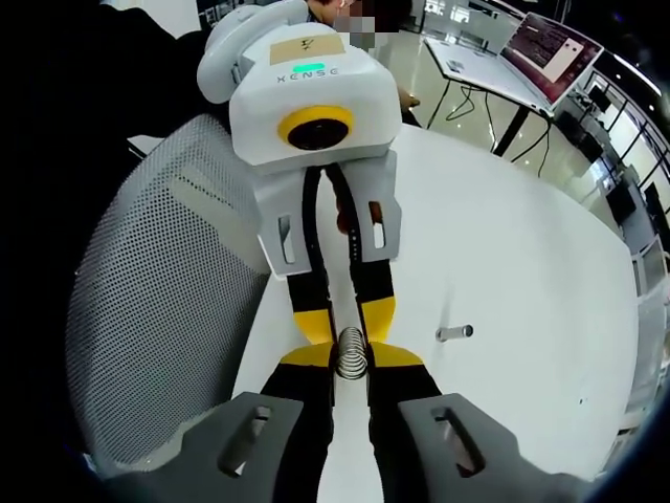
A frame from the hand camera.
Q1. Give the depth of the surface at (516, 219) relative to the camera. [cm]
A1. I'd say 29.0 centimetres.

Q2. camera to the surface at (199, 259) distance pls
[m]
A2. Somewhere near 0.190 metres.

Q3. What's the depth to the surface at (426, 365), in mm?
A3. 204 millimetres.

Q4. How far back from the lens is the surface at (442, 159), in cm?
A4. The depth is 33.8 centimetres.

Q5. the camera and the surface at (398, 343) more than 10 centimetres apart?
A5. Yes.

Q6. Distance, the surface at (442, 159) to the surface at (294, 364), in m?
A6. 0.378 metres

